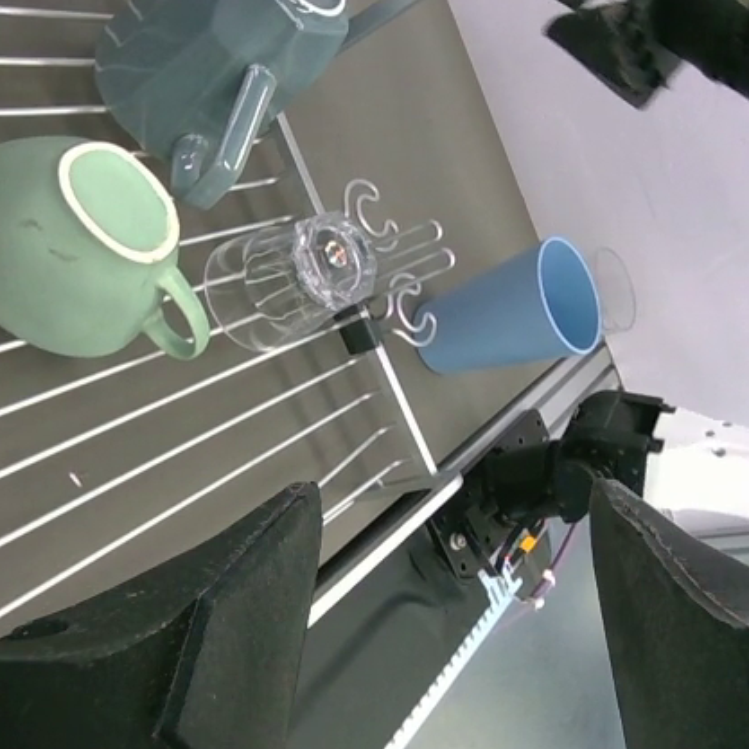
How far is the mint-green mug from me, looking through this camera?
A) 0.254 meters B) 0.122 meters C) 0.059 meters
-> A
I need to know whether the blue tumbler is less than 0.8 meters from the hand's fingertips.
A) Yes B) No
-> A
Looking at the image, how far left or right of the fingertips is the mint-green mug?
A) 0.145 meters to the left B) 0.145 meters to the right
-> A
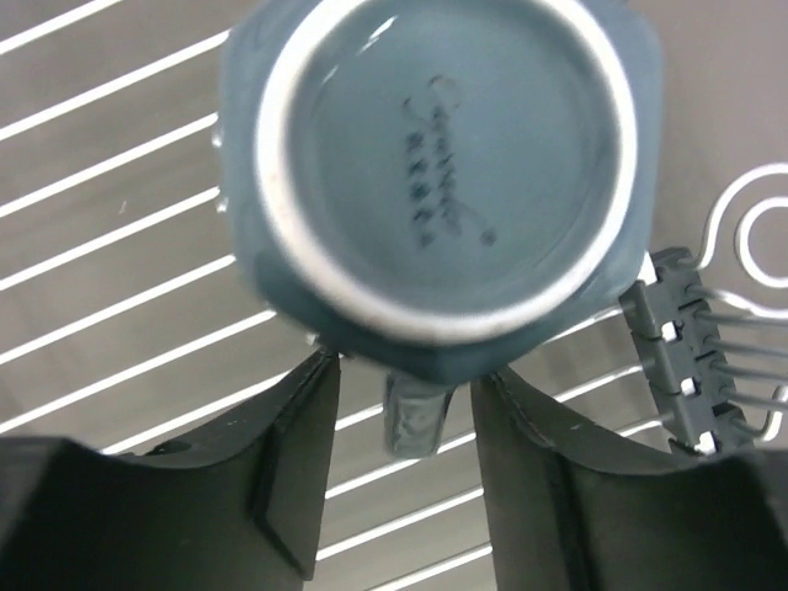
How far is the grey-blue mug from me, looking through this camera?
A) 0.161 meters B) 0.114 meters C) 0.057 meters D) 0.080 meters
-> C
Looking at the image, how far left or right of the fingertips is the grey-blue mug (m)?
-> 0.004 meters to the right
